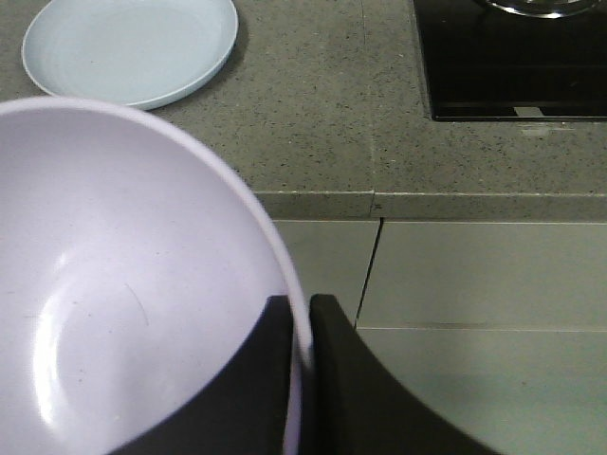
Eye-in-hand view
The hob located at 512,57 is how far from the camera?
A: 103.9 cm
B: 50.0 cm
B

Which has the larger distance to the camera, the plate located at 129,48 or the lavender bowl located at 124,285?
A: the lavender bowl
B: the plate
B

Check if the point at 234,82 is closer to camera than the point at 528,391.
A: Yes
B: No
A

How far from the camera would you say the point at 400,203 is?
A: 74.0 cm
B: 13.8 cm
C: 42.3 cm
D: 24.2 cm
C

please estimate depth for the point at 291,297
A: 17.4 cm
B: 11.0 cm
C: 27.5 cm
B

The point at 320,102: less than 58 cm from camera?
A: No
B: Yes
B

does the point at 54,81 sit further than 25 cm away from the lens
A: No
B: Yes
B

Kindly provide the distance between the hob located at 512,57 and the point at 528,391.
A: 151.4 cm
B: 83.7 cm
B

